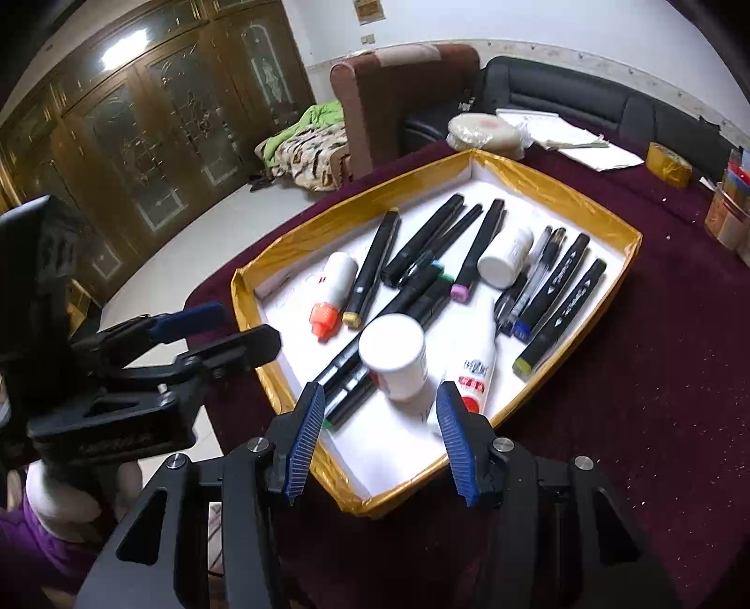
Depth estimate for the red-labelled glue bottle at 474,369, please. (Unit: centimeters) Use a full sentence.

From the lens, the red-labelled glue bottle at 474,369 is about 15.2 cm away.

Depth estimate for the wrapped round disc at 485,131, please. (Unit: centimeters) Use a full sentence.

From the lens, the wrapped round disc at 485,131 is about 32.4 cm away.

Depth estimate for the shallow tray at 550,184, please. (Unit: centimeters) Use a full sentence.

From the lens, the shallow tray at 550,184 is about 23.7 cm away.

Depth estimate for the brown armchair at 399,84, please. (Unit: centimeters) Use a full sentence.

From the lens, the brown armchair at 399,84 is about 102.3 cm away.

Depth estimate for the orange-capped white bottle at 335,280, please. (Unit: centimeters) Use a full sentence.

From the lens, the orange-capped white bottle at 335,280 is about 22.3 cm away.

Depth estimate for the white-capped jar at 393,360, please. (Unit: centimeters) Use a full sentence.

From the lens, the white-capped jar at 393,360 is about 13.8 cm away.

